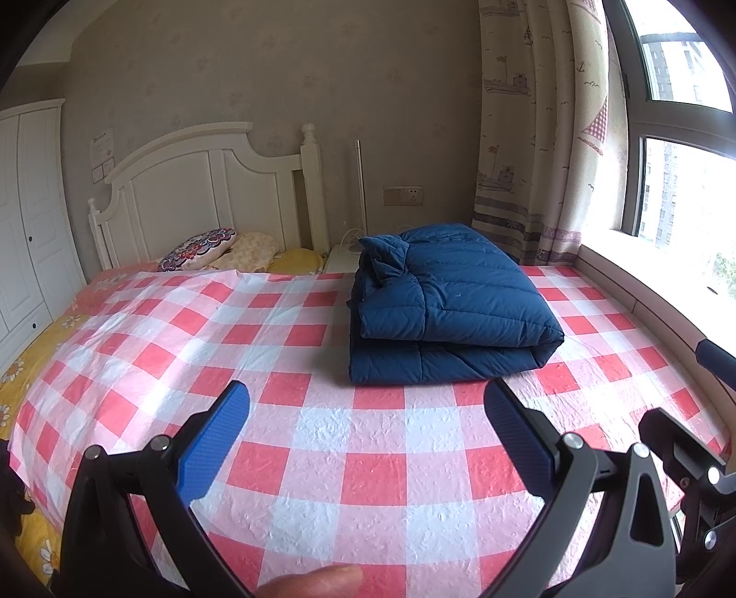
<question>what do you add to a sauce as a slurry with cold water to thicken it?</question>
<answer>cornstarch</answer>
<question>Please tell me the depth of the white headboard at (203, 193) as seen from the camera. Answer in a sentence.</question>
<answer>The distance from the camera to the white headboard at (203, 193) comes out to 111.4 centimetres.</answer>
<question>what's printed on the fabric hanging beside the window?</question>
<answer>It has sailboat pictures on a pale background, with stripes lower down.</answer>
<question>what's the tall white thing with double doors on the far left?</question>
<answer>a wardrobe</answer>
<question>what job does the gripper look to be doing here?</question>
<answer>folding a puffy garment</answer>
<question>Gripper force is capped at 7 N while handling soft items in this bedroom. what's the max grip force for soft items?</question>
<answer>7 N</answer>
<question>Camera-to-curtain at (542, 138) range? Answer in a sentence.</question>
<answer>Along the camera's viewing axis, the curtain at (542, 138) is 59.1 centimetres out.</answer>
